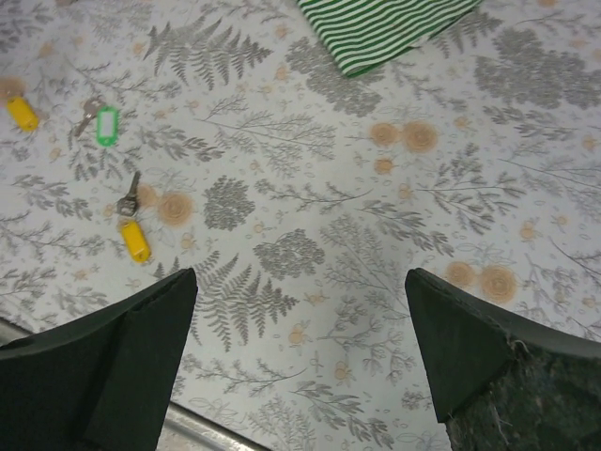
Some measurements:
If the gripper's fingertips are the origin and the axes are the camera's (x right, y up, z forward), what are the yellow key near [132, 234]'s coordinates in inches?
(-7.3, 0.5, 9.9)

